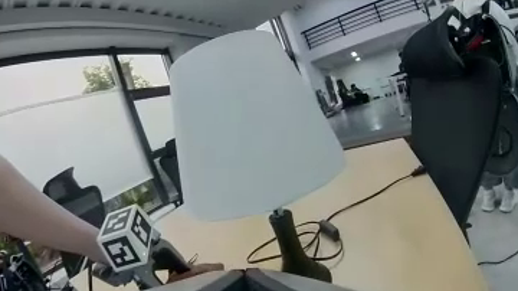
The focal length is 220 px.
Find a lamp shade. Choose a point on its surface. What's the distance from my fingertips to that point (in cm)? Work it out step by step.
Where the fingertips would meet: pixel (231, 267), depth ~ 10.7 cm
Lamp shade: pixel (249, 133), depth ~ 18.7 cm
Forward = object depth - fingertip depth = 18.7 - 10.7 = 8.0 cm
Right of the fingertips ~ 1.1 cm
Down from the fingertips ~ -8.1 cm
Distance = sqrt(forward**2 + right**2 + down**2) = sqrt(8.0**2 + 1.1**2 + (-8.1)**2) = 11.4 cm
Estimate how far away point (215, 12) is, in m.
3.04
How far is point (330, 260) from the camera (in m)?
0.35
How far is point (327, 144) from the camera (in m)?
0.20
